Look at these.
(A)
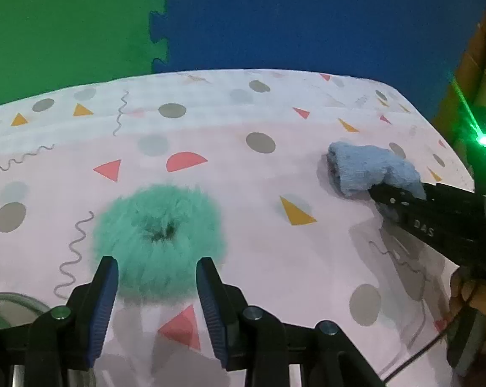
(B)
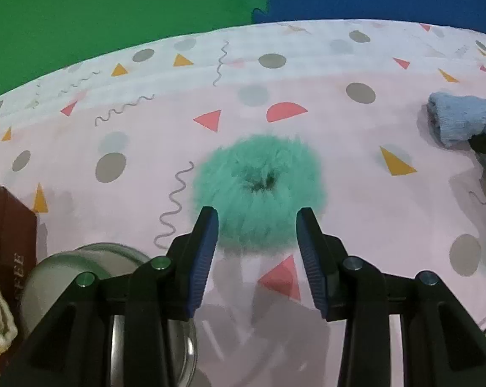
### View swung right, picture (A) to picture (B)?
No.

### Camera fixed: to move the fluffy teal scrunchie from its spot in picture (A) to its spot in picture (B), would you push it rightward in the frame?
Yes.

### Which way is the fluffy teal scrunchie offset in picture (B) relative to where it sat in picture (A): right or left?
Right.

